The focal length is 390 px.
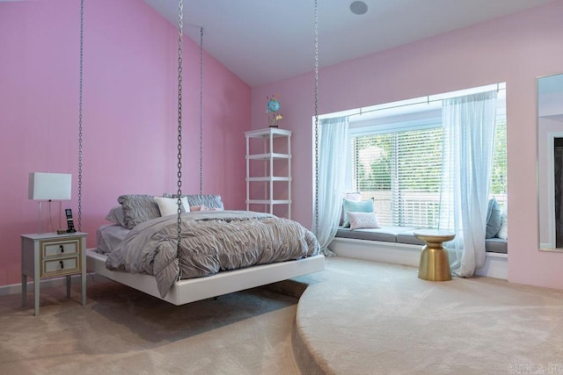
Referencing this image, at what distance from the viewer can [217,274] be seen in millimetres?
2908

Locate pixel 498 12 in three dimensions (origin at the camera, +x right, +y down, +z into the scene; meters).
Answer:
(2.08, -1.68, 3.73)

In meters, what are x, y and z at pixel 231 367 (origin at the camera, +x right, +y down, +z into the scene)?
(-0.29, 1.05, 2.28)

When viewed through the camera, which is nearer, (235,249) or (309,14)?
(235,249)

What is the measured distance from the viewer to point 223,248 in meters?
2.95

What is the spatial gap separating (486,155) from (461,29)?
133cm

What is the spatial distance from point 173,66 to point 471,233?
14.0ft

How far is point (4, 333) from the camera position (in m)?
2.81

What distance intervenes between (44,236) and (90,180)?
1219 mm

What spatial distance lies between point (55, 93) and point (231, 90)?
2.52 m

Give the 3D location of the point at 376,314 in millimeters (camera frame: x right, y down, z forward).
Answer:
(682, 912, 2781)

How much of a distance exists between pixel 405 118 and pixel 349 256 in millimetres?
2043

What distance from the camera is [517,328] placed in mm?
2492

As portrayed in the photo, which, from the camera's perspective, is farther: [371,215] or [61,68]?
[371,215]

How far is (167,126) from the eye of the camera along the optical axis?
17.2ft

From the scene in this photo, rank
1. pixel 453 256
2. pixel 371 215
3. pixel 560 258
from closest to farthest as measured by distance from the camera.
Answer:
pixel 560 258 < pixel 453 256 < pixel 371 215

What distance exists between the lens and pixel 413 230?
15.8 feet

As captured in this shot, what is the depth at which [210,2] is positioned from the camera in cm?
465

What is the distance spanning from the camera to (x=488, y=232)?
13.3ft

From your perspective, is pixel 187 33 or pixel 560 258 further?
pixel 187 33

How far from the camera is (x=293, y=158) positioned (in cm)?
574

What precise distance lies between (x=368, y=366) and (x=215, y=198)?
11.1ft

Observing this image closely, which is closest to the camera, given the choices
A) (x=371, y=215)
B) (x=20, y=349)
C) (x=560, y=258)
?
(x=20, y=349)
